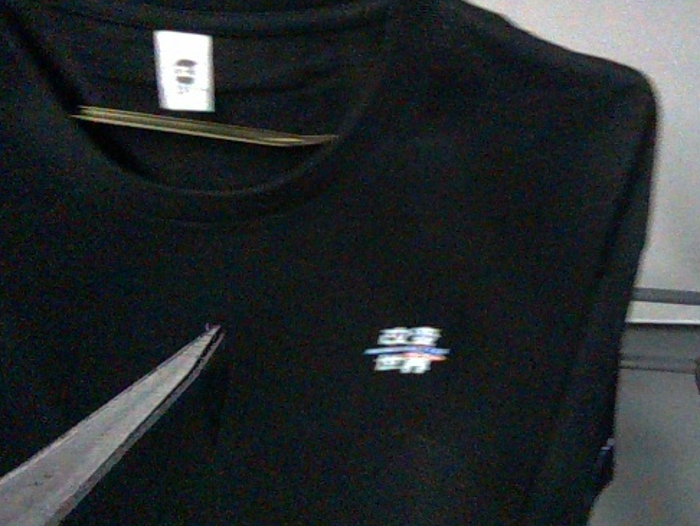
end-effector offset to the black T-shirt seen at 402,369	0.01 m to the left; 0.15 m down; 0.16 m forward
